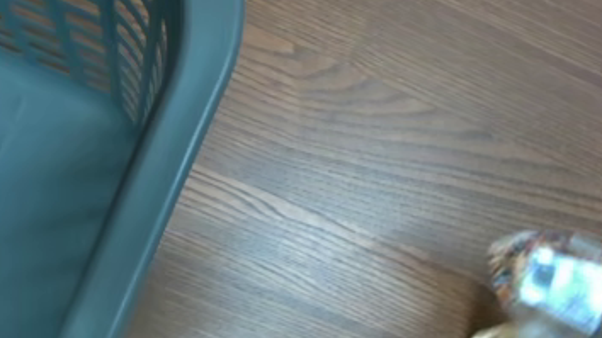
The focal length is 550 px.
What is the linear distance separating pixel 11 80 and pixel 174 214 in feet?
0.503

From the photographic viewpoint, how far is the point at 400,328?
0.448 metres

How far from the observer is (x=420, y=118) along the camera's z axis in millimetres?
477

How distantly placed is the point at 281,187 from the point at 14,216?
0.200 metres

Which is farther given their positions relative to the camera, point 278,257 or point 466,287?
point 466,287

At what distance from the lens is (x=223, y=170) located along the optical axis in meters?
0.436

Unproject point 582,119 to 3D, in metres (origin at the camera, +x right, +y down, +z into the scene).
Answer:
(0.252, -0.043, 0.509)

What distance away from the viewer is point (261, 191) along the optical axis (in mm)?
440

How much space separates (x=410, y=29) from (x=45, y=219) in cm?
33.3

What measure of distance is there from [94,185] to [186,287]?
0.103 meters

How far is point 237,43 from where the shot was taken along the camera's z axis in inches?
6.39

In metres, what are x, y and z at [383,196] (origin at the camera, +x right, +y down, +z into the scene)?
(0.068, 0.023, 0.460)

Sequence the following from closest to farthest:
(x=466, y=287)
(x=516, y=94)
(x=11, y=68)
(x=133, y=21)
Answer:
(x=133, y=21)
(x=11, y=68)
(x=466, y=287)
(x=516, y=94)

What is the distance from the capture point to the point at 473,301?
0.464m

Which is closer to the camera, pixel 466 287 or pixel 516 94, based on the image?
pixel 466 287

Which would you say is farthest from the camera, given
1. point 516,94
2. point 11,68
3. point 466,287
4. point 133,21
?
point 516,94

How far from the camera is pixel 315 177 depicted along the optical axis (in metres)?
0.451

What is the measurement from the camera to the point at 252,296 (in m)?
0.426

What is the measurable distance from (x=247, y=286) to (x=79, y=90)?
0.634 feet

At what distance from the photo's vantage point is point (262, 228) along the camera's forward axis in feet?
1.430

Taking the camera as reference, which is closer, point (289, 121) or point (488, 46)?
point (289, 121)

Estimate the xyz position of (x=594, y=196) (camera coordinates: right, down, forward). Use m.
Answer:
(0.261, 0.025, 0.502)

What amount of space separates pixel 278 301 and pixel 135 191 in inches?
11.69
